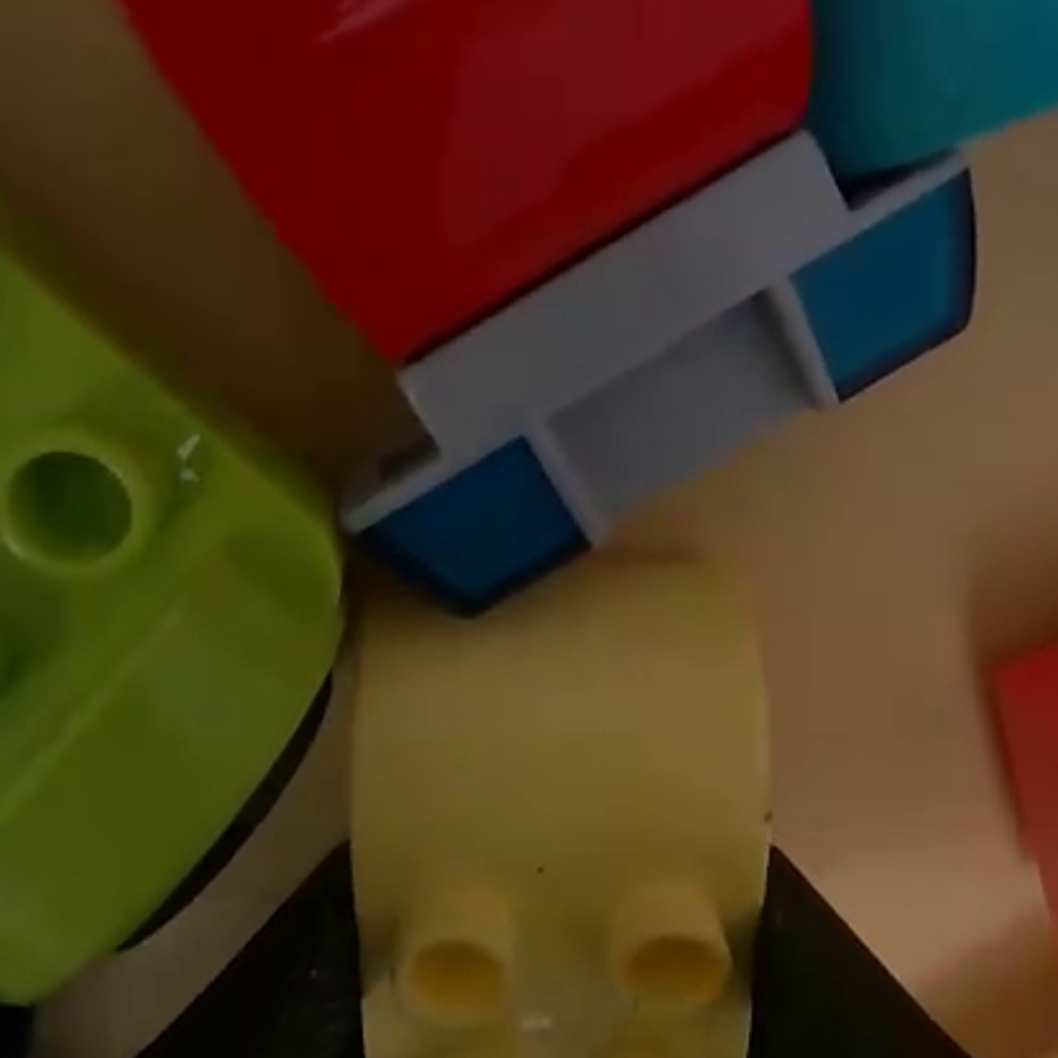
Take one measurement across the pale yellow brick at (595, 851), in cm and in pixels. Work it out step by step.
Physical span ≈ 3.0 cm
Edges: (353, 851), (767, 851)
Span in pixels = 767 − 353 = 414 px
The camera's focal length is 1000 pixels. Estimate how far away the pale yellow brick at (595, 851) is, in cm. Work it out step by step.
Depth = focal length × physical span / span in pixels = 1000 × 3.0 / 414 = 7.2 cm
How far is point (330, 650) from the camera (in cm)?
6.6
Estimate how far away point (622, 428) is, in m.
0.069
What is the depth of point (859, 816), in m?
0.099
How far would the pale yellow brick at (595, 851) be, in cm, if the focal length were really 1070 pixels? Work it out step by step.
Depth = focal length × physical span / span in pixels = 1070 × 3.0 / 414 = 7.8 cm
